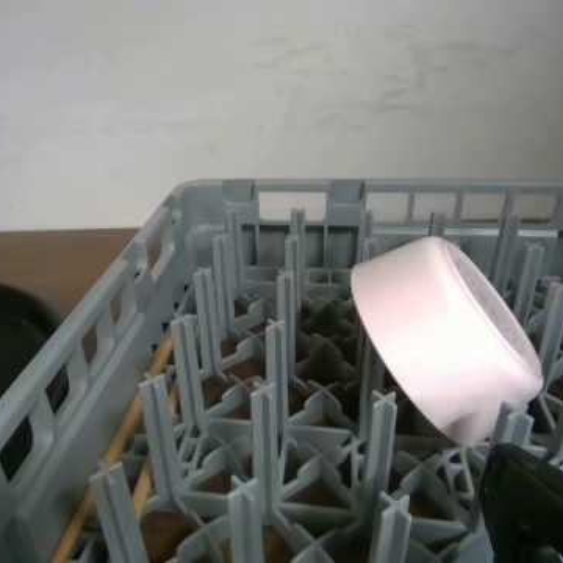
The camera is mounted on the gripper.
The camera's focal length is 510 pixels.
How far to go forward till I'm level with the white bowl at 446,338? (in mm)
Approximately 139 millimeters
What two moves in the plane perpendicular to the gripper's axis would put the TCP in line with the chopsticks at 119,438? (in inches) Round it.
Left by 3 inches / down by 6 inches
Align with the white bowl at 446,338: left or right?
Right
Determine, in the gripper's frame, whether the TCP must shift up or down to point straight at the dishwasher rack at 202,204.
Down
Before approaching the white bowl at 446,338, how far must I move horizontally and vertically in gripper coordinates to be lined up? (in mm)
Right by 103 millimeters / down by 56 millimeters
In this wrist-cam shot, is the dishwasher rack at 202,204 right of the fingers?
No
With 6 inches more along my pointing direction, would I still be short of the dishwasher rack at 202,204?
Yes
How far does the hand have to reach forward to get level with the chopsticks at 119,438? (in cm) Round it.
Approximately 17 centimeters
